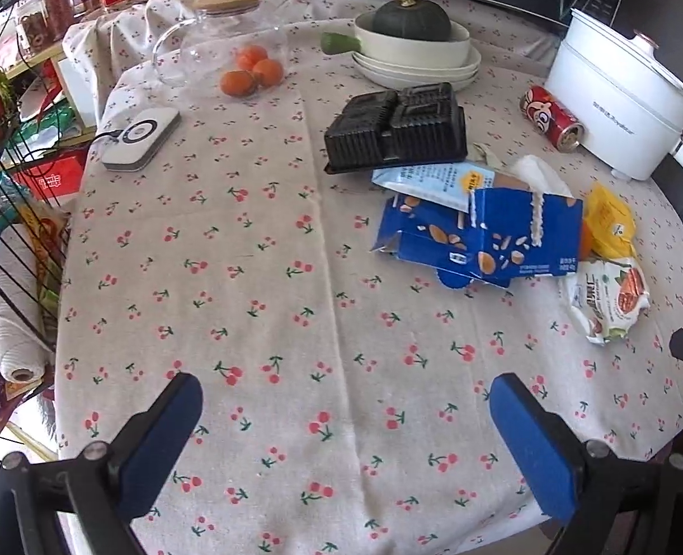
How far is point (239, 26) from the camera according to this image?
304 millimetres

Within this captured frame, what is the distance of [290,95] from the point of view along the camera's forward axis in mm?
361

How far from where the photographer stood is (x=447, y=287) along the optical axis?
0.243m

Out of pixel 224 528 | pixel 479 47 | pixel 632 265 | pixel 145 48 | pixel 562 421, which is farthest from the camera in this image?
pixel 479 47

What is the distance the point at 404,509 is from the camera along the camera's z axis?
6.27 inches

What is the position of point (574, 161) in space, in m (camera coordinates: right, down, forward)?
(0.293, -0.147, 0.344)

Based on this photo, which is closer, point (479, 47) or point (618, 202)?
point (618, 202)

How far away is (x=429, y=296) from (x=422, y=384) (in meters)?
0.064

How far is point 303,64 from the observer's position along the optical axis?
1.316 ft

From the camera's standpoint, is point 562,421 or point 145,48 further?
point 145,48

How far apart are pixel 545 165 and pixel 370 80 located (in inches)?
9.47

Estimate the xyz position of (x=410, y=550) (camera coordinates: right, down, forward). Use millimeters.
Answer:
(39, 157, 149)

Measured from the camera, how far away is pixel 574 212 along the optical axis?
20.4 centimetres

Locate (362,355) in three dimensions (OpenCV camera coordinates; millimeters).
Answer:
(13, 49, 213)

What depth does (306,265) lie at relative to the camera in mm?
245

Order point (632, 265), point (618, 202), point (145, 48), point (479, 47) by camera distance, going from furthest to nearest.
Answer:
1. point (479, 47)
2. point (145, 48)
3. point (618, 202)
4. point (632, 265)

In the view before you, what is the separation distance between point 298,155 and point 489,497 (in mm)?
308

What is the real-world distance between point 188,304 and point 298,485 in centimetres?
14.0

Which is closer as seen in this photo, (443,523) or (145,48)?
(443,523)

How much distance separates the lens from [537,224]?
0.661 ft

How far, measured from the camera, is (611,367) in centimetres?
19.7

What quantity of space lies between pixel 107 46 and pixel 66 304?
0.455m

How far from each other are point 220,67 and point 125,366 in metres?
0.348
